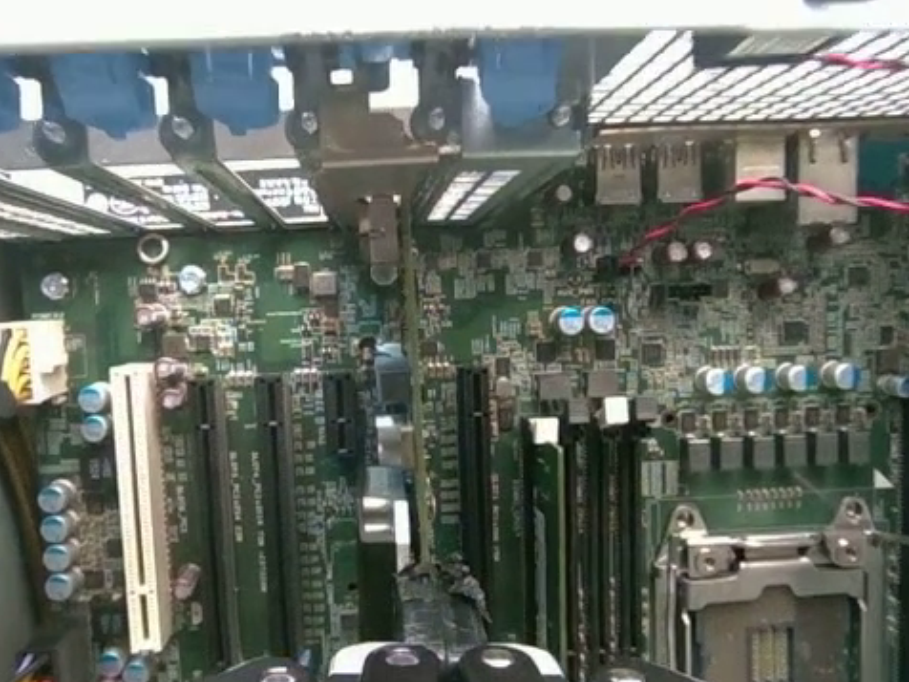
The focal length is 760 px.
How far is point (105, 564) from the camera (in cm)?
23.4
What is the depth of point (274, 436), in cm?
22.8
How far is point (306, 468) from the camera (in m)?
0.235
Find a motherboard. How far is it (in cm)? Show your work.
Pixel: (633, 446)
Opposite edges: (42, 411), (901, 453)
Size in pixels = sqrt((901 - 42)**2 + (453 - 411)**2) = 860 px
Real size ~ 27.3 cm
Distance = focal length * real size / size in pixels = 760 * 27.3 / 860 = 24.1 cm
